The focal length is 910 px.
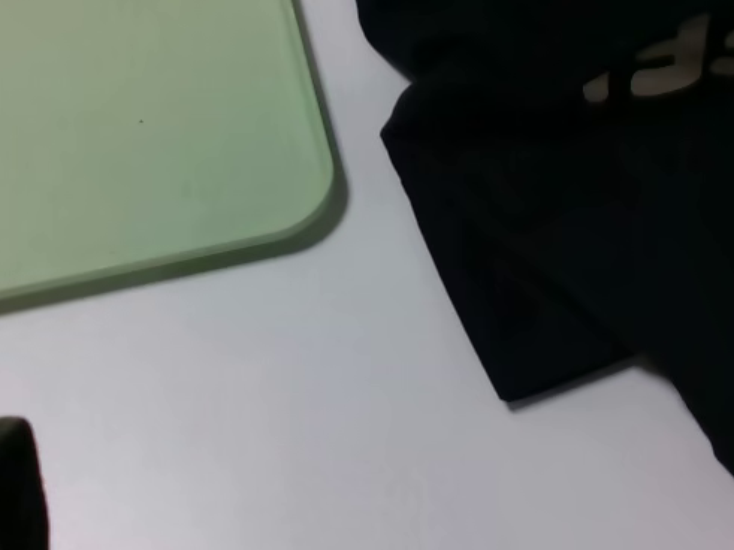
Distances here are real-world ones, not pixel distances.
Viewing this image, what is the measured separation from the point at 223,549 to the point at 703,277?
0.643 ft

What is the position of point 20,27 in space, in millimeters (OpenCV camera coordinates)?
(-156, -112, 409)

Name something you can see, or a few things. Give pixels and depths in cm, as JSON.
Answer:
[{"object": "shirt sleeve", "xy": [550, 320], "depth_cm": 33.5}]

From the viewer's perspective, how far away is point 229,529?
1.043ft

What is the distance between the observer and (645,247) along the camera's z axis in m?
0.343

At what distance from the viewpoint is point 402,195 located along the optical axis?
1.243ft

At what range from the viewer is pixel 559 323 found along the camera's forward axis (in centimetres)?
33.5

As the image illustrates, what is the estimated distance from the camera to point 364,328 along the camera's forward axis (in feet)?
1.152

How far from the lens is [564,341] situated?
33.2 cm

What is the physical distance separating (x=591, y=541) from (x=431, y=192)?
0.449 ft

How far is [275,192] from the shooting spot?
14.87 inches

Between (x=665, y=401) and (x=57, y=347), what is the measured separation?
228mm

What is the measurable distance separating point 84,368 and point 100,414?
2.0cm

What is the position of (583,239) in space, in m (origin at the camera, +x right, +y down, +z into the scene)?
(0.082, -0.013, 0.344)

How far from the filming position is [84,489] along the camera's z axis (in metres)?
0.327
